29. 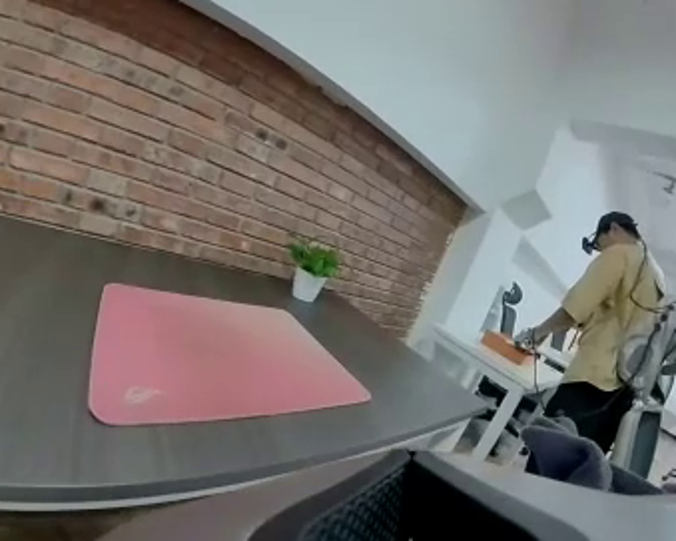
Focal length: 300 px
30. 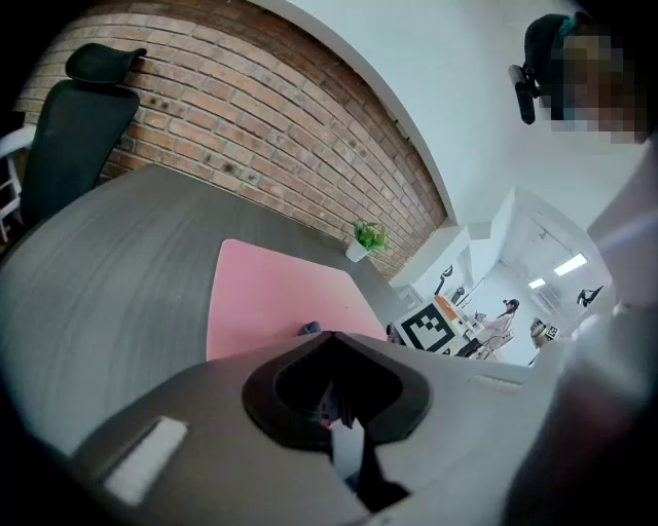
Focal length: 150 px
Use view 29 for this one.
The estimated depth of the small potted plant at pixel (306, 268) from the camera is 40.0 inches.
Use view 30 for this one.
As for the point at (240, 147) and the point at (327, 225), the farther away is the point at (327, 225).
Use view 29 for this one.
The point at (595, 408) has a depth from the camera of 33.1 inches.
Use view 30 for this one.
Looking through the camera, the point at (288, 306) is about 12.0 inches away.
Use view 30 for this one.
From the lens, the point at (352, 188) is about 29.2 inches away.
